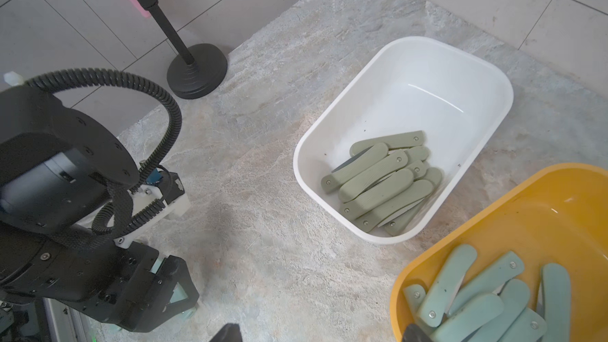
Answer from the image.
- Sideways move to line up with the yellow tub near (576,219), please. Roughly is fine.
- 11 inches right
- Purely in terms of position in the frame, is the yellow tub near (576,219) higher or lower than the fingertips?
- higher
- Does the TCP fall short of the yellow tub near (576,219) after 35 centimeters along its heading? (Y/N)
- N
